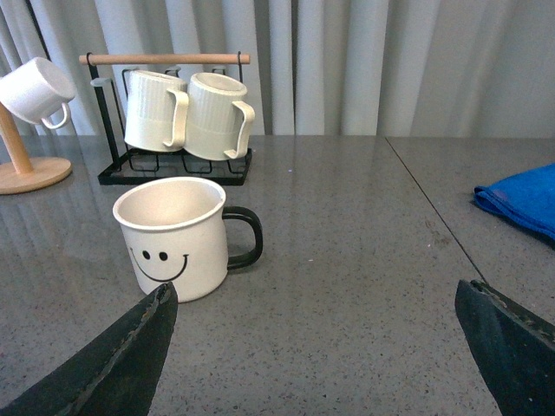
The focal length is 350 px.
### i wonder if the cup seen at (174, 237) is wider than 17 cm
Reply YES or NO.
NO

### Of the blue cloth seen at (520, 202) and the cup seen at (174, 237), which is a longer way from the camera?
The blue cloth

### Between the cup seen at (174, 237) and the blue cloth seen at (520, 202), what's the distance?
40.6 cm

